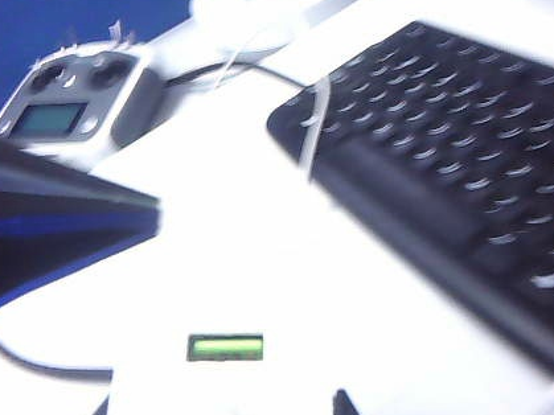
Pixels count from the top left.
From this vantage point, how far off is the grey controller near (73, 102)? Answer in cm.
Around 59.3 cm.
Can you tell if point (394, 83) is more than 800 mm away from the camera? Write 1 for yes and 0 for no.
0
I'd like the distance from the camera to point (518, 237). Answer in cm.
Around 26.7 cm.
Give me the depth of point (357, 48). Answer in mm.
Around 484 mm.
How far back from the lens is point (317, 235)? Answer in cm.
Around 36.4 cm.
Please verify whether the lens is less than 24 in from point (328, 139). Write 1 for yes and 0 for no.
1
